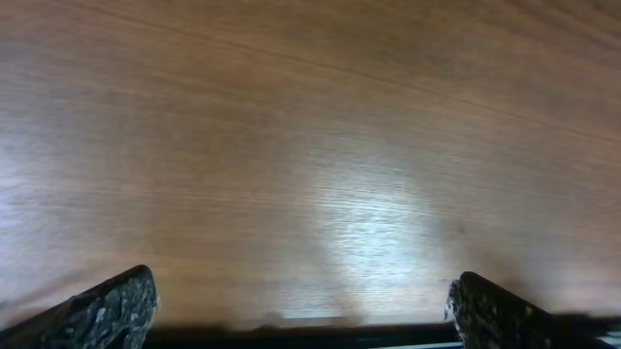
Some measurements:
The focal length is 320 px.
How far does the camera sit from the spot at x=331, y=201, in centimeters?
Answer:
Estimated at 25.6 centimeters.
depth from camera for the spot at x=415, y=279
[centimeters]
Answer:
It's roughly 32.4 centimeters from the lens.
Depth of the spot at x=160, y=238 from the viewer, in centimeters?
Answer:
23.6 centimeters.
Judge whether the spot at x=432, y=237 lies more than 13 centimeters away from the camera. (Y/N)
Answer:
Y.
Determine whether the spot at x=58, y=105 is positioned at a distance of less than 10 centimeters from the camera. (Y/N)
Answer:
N.
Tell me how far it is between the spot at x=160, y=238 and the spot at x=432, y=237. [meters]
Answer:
Best guess: 0.239 meters.
